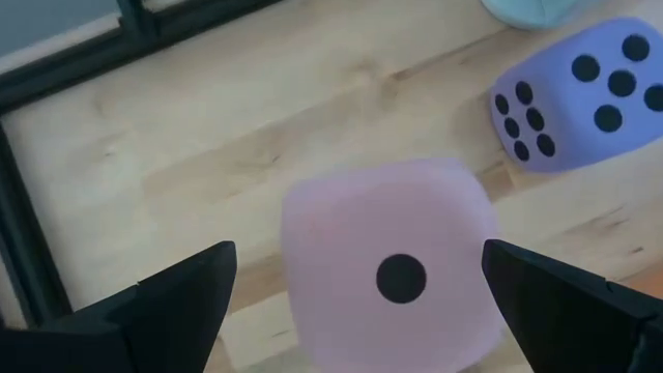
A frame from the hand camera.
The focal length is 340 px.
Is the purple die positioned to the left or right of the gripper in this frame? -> Right.
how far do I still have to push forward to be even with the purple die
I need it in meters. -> 0.107 m.
